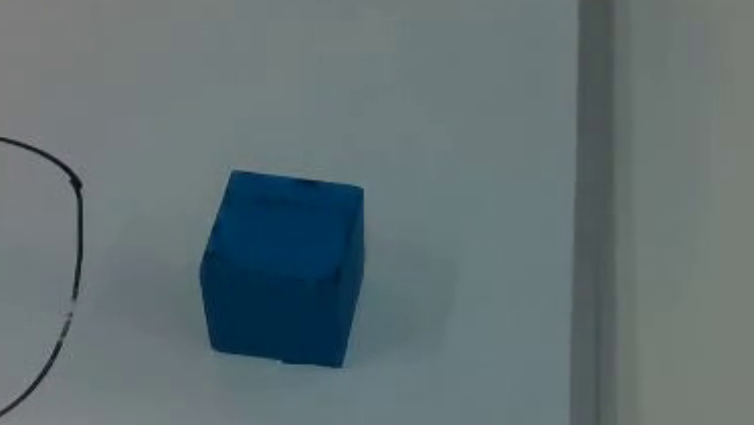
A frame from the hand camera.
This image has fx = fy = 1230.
Input: Please say whether the blue cube seen at (x=281, y=266) is too wide for gripper fingers that open to 3 cm. Answer yes or no.
Output: yes
Input: If you use the whiteboard seen at (x=126, y=53) as a reference, is the blue cube seen at (x=281, y=266) on the left or the right in the photo?
Output: right
Input: On the screen, to get to the whiteboard seen at (x=126, y=53), which vertical direction does the blue cube seen at (x=281, y=266) need to take?
Output: up
